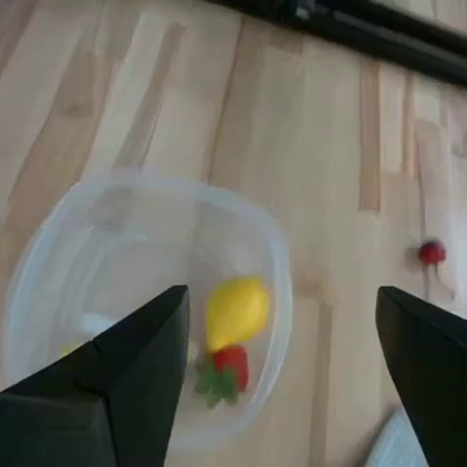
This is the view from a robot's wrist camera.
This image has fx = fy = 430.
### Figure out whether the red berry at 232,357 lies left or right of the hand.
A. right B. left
B

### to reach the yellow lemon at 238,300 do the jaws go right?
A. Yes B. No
B

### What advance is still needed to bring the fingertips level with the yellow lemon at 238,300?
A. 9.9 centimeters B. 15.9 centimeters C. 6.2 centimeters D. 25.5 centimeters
B

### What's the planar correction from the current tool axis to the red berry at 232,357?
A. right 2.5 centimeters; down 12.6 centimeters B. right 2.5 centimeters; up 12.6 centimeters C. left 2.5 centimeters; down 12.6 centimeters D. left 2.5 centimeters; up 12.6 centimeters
C

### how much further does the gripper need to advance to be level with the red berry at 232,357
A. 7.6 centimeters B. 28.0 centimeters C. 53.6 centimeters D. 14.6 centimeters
D

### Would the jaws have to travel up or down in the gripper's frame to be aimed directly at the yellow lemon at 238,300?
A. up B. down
B

